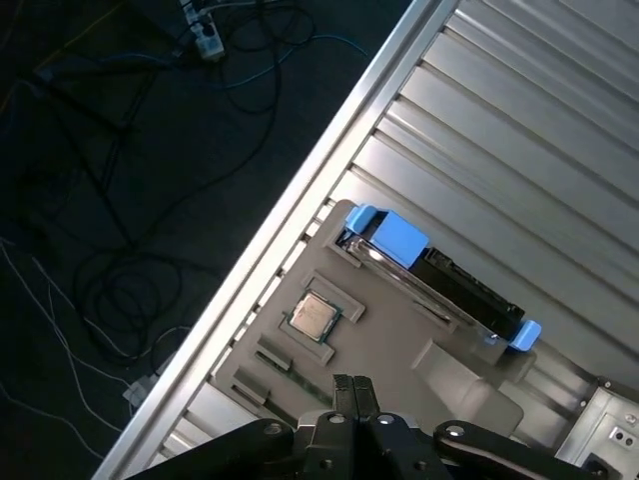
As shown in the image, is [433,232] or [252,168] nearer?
[433,232]

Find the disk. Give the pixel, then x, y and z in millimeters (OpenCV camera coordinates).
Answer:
(451, 282), at (72, 20, 213)

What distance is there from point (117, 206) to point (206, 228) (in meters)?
0.287

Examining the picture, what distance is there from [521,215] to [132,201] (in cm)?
114.6

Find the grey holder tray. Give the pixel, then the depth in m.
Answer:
(398, 340), 0.358 m

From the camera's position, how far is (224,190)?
1208 mm

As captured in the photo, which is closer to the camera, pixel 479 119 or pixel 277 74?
pixel 479 119

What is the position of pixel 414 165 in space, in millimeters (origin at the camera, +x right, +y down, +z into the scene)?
(90, -74, 371)

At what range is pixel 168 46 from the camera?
1207 mm

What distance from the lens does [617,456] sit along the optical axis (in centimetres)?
31.7

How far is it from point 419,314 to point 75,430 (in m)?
1.325

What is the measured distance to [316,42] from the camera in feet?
3.997

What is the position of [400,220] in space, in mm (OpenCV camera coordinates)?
(43, -13, 211)

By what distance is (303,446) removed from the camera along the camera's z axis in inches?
4.29

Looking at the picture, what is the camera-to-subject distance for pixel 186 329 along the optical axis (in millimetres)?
1206

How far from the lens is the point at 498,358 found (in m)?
0.321

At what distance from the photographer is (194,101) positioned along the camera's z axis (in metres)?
1.216

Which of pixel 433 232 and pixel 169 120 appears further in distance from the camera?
pixel 169 120

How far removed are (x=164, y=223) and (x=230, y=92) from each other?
452mm
